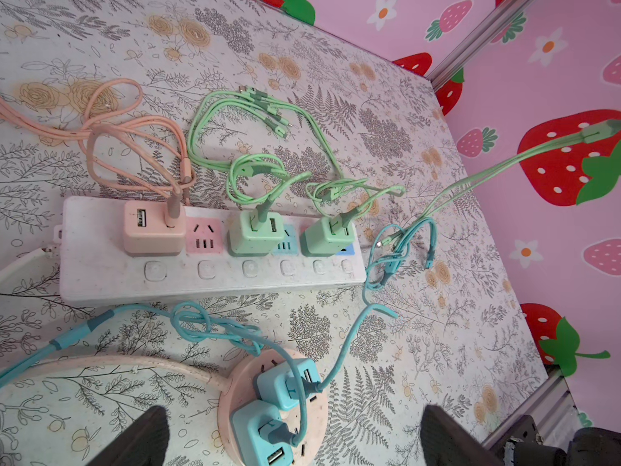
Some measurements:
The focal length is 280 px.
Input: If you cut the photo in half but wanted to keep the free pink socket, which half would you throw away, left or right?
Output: right
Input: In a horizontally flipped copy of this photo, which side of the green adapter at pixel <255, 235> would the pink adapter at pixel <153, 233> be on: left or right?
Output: right
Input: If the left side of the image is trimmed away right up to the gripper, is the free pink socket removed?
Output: yes
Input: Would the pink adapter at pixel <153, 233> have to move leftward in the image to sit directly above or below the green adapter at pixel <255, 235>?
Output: no
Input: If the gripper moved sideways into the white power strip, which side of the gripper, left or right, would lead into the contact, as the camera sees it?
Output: left
